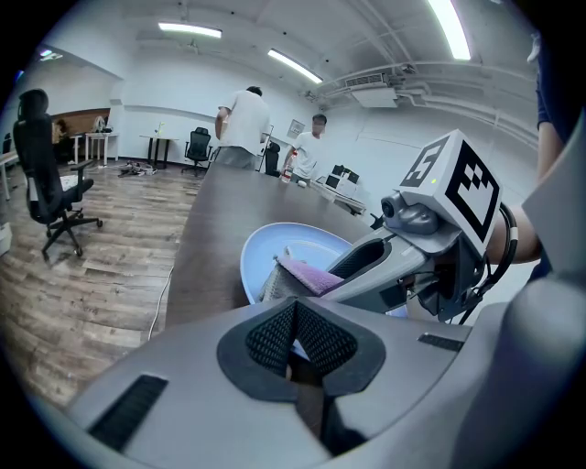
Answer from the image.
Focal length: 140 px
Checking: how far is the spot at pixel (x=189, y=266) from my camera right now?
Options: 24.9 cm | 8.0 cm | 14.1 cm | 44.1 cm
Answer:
14.1 cm
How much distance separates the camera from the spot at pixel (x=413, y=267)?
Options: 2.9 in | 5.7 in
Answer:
2.9 in
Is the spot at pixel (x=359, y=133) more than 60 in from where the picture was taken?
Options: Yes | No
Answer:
Yes
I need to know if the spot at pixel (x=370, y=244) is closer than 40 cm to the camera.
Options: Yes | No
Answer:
Yes
